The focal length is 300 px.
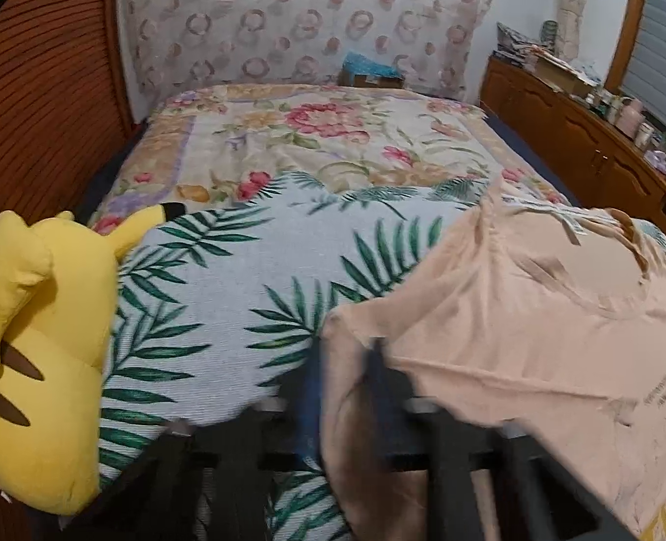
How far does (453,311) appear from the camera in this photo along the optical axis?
13.8 cm

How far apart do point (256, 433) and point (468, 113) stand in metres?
1.406

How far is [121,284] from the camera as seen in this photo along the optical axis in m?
0.142

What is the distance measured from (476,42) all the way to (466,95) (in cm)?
42.6

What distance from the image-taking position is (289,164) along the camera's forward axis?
26.43 inches

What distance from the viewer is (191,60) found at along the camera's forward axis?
1.336 meters

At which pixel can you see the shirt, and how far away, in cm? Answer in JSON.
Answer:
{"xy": [526, 335], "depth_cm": 13.8}

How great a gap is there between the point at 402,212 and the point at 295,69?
1.805 metres

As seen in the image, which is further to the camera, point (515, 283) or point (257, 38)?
point (257, 38)

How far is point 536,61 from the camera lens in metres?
1.170

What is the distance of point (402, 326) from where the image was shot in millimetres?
133

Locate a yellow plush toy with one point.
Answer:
[40, 335]

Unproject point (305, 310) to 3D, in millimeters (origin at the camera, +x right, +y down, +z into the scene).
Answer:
(-13, 19, 144)

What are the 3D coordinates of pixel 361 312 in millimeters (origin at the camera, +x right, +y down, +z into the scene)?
(13, 19, 134)

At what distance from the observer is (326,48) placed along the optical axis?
1464 mm

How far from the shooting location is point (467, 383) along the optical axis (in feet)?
0.385

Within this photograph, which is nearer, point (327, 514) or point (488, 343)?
point (327, 514)

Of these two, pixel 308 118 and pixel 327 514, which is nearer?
pixel 327 514

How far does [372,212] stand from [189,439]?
0.535 feet
